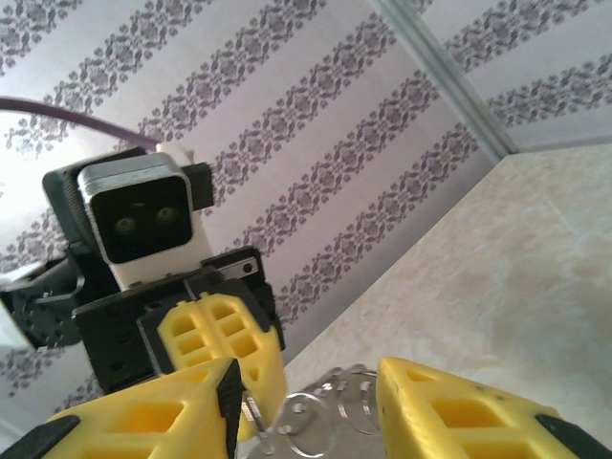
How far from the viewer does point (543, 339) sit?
348 mm

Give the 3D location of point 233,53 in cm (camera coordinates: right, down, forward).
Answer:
(-13.2, -32.8, 68.0)

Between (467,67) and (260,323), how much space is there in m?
0.70

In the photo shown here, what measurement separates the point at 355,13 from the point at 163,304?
27.59 inches

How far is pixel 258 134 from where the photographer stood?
70.5 centimetres

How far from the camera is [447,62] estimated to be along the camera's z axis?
708 millimetres

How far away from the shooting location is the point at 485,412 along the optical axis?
0.07m

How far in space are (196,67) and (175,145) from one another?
22.37 inches

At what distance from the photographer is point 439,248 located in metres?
0.63

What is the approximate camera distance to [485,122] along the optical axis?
738 millimetres

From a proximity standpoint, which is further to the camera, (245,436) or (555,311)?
(555,311)

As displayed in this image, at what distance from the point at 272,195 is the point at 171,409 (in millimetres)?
662

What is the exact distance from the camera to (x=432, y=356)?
441 mm

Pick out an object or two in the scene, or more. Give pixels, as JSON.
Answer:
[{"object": "keyring", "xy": [314, 453]}]

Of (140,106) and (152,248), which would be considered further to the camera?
(140,106)

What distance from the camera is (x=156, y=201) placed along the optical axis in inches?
6.64

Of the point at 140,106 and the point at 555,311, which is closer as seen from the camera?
the point at 555,311

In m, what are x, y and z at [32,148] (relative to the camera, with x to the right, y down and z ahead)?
(-0.481, -0.149, 0.655)
